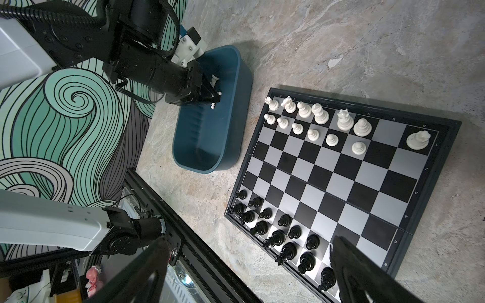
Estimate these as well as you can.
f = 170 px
Which side should I shove the board at (328, 183) from, right or left, so it slides out of the frame across the more distant side edge? Return JSON.
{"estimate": "right"}
Which way should the camera pan to push the board at (328, 183) out of the frame as quickly as possible: left or right? Return JSON.
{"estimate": "left"}
